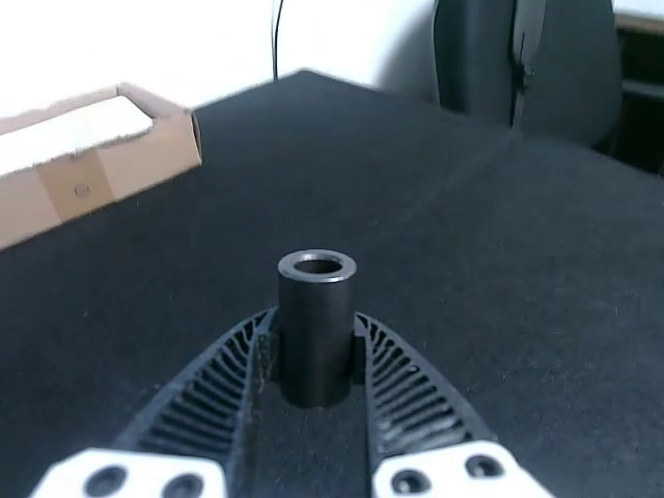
I need the width of the black sleeve.
~2.0 cm
Along whichever side is longest, how long is the black sleeve?
~4.2 cm
